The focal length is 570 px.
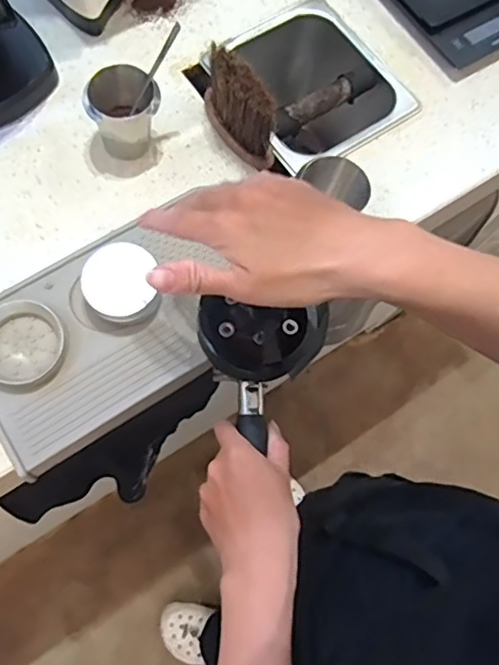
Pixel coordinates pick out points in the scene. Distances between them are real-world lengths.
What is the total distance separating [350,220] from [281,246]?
0.040 meters

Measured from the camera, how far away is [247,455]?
1.391 ft

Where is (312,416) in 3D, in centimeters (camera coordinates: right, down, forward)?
(13.4, 18.0, 127.9)

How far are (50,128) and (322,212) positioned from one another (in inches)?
13.27

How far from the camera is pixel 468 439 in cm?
133.2

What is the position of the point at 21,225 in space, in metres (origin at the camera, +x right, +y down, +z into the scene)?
(-0.203, -0.095, 0.492)

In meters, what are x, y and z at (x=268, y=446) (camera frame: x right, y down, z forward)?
(0.013, 0.086, 0.443)

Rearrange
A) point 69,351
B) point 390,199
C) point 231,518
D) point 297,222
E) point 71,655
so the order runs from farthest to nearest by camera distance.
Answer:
1. point 71,655
2. point 390,199
3. point 69,351
4. point 231,518
5. point 297,222

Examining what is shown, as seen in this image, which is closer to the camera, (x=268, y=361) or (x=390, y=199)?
(x=268, y=361)

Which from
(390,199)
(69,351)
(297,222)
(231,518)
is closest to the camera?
(297,222)

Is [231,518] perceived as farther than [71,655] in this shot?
No

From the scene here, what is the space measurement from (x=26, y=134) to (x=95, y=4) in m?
0.144

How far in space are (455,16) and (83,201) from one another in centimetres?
42.1

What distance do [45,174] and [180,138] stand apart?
0.433ft

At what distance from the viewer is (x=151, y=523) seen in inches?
47.23

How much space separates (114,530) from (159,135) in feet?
2.969

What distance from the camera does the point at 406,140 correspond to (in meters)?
0.564

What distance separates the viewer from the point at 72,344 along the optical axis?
468 millimetres

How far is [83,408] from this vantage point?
460 millimetres

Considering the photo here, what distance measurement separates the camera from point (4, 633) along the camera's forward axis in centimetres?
111.4

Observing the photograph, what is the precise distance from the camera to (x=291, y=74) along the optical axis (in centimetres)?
65.2

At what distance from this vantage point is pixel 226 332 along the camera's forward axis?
1.336ft
